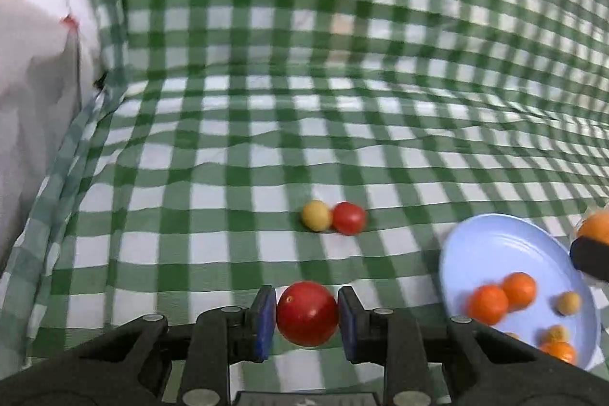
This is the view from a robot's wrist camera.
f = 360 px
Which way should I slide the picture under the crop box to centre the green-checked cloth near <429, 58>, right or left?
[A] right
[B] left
[B]
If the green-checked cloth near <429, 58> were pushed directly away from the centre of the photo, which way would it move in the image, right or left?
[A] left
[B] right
[B]
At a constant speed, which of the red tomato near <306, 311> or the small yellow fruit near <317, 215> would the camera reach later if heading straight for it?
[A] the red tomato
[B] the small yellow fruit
[B]
